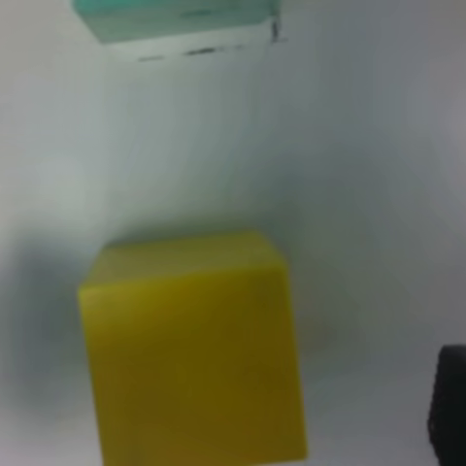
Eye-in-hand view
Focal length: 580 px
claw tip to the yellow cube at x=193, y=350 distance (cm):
1
